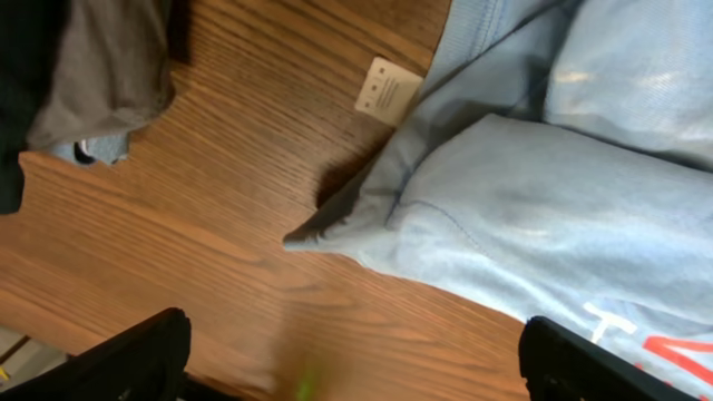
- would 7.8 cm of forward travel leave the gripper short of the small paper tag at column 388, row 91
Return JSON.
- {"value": true}
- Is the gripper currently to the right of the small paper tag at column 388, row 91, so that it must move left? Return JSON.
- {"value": false}
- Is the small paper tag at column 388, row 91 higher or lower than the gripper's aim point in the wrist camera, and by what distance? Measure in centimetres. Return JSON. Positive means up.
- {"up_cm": 4.4}
